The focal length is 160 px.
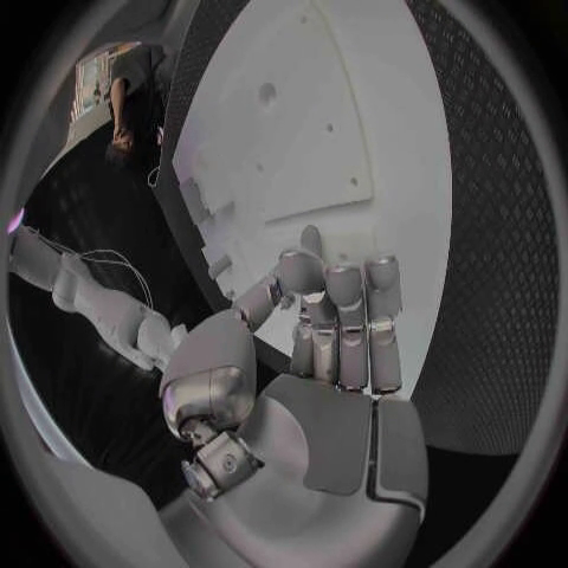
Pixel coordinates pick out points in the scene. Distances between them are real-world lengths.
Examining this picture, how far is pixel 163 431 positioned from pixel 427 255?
1.391 meters

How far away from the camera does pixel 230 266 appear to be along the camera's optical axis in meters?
0.255

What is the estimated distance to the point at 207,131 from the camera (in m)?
0.149

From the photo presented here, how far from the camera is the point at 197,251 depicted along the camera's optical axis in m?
0.396

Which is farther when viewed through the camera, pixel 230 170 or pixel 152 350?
pixel 152 350

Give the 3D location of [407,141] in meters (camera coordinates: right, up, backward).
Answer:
(0.068, 0.065, -0.061)

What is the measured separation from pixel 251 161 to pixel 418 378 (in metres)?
0.257

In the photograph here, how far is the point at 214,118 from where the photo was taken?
0.433 feet

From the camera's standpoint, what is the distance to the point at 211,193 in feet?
0.594

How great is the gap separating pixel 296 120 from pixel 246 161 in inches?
2.54

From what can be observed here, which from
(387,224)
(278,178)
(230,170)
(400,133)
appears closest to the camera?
(400,133)

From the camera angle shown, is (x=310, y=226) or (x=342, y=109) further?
(x=310, y=226)

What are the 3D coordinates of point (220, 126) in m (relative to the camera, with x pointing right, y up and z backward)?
(-0.070, 0.136, -0.132)

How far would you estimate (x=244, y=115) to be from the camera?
109 mm

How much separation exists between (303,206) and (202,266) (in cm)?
39.6

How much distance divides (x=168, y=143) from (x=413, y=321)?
46.9 cm

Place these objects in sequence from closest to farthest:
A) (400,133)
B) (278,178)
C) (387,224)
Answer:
(400,133), (387,224), (278,178)

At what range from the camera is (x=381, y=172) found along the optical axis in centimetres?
8.0

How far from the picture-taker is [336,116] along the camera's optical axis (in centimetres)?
7.3

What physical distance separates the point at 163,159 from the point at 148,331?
0.331m

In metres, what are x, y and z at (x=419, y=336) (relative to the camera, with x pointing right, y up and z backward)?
(0.119, -0.037, -0.112)

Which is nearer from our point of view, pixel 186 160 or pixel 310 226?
pixel 310 226

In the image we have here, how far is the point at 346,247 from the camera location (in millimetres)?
115
